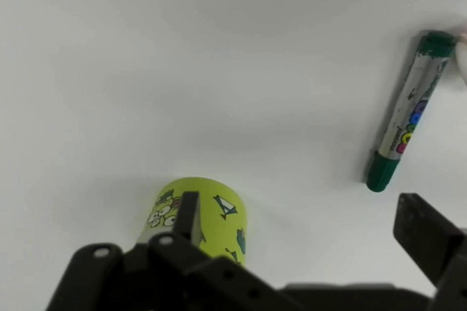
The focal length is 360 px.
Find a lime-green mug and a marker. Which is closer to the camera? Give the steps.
Lime-green mug: at (222, 211), depth ≈ 27.9 cm
Marker: at (435, 47), depth ≈ 21.6 cm
Comparison: 21.6 < 27.9
Closer to the camera: marker
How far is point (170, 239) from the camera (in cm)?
11.6
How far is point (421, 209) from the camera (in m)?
0.140
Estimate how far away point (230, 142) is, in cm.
27.9
